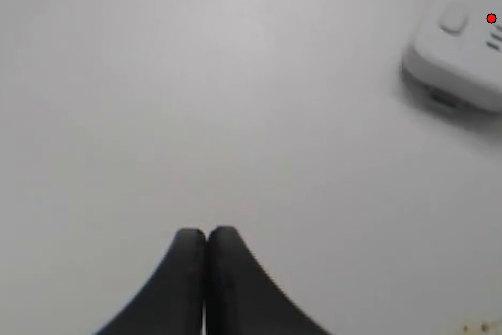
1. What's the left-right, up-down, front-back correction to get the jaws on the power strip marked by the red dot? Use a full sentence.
To land the fingertips on the power strip marked by the red dot, translate the gripper 0.161 metres to the right, 0.033 metres up and 0.208 metres forward.
